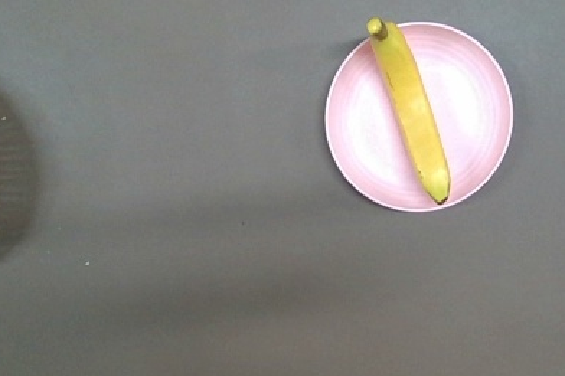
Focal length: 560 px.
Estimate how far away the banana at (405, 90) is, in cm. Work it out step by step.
Physical size ≈ 19.1 cm
Edge pixels: (382, 21), (443, 202)
Size in the image = sqrt((443 - 382)^2 + (202 - 21)^2) = 191 px
Distance from the camera = focal length * physical size / size in the image = 560 * 19.1 / 191 = 56.0 cm
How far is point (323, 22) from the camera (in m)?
0.59
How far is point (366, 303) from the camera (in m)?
0.65
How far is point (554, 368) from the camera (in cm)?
65.7
